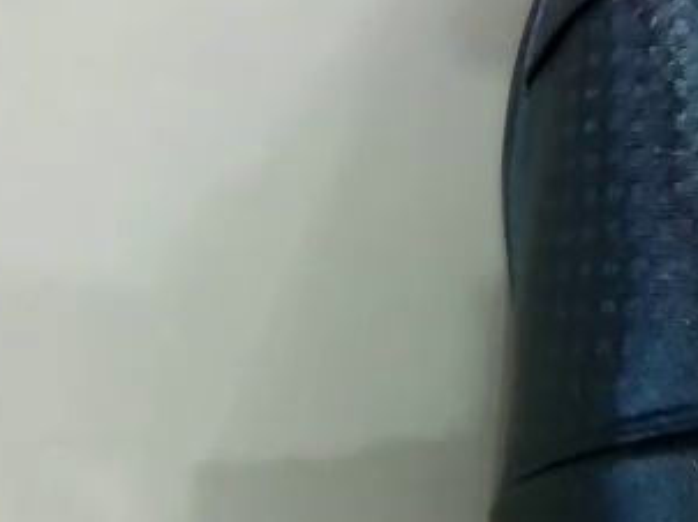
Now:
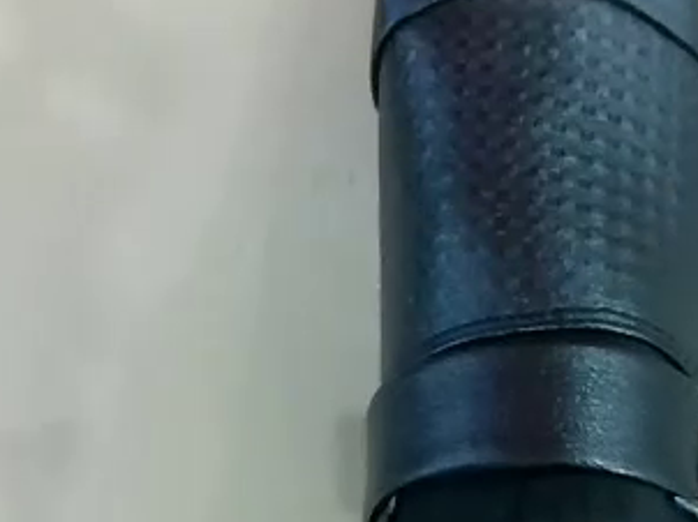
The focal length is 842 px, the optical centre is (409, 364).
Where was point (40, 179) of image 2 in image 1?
out of view
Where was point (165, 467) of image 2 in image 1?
out of view
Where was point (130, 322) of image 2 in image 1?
out of view
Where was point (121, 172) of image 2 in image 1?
out of view
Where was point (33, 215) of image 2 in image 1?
out of view
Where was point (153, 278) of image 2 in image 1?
out of view
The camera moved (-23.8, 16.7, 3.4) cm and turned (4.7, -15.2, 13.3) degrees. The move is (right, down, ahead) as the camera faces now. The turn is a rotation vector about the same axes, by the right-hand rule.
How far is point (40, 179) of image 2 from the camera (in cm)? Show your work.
In image 1: out of view, so can't triangulate
Depth ~ 23.4 cm
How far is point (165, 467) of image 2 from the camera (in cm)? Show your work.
In image 1: out of view, so can't triangulate
Depth ~ 24.9 cm
